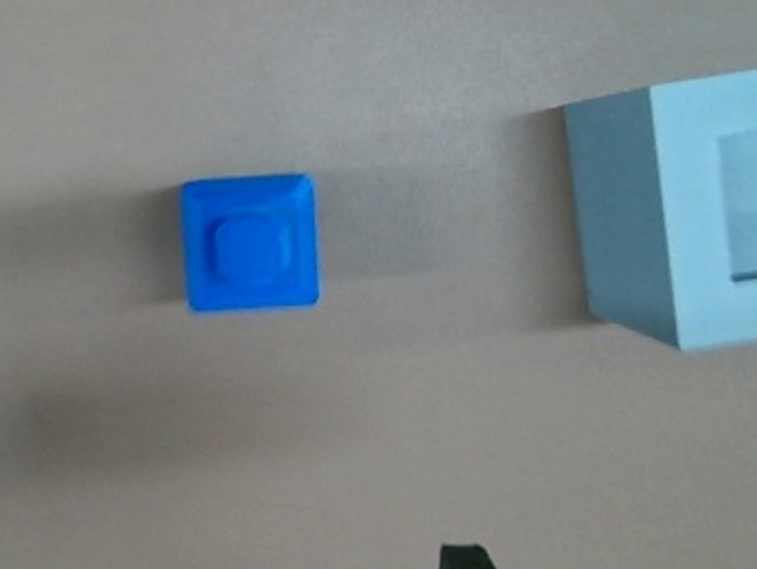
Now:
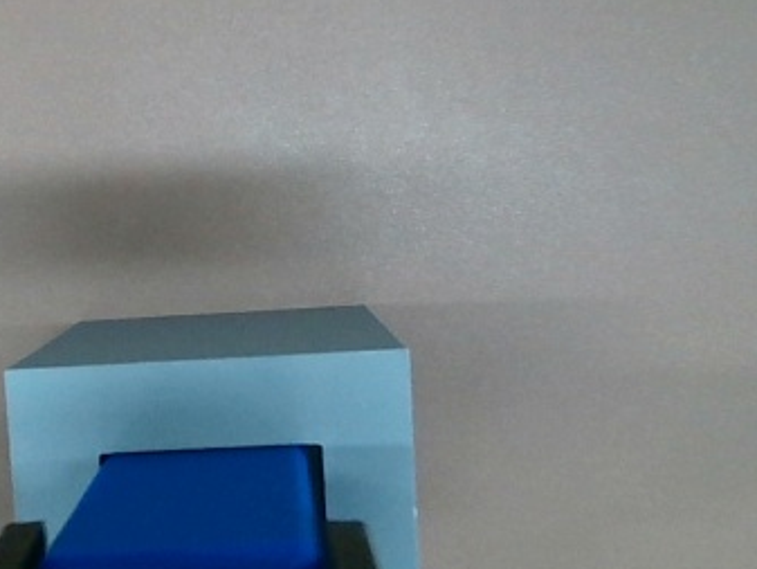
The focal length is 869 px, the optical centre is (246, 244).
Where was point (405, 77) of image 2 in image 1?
out of view
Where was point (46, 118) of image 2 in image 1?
out of view
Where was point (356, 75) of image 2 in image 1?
out of view
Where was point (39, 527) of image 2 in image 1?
on the gripper
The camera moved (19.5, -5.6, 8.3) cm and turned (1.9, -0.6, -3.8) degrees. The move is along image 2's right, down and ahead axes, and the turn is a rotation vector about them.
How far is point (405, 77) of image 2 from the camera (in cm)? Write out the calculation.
In image 1: out of view, so can't triangulate
Depth by eye ≈ 26.5 cm
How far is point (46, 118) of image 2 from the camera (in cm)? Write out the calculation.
In image 1: out of view, so can't triangulate
Depth by eye ≈ 26.6 cm
